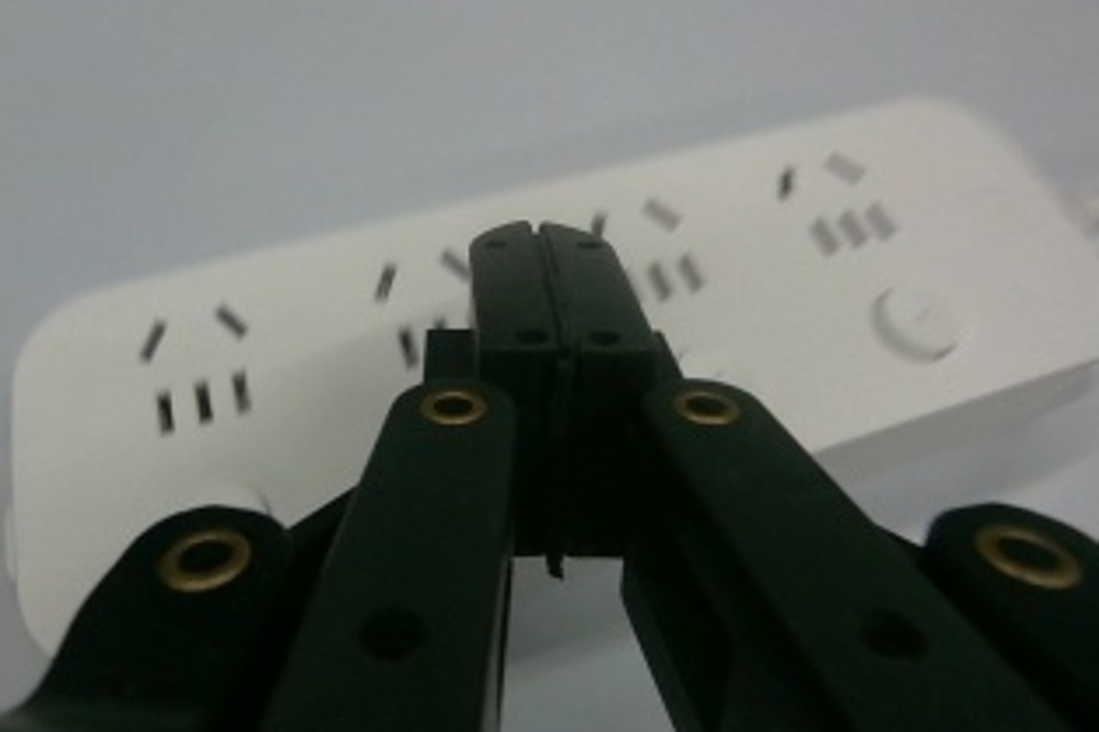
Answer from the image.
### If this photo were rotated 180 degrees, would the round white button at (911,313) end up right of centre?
No

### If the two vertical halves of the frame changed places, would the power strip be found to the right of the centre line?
No

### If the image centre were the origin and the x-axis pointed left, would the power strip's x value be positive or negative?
Negative

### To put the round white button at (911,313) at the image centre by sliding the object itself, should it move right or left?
Left

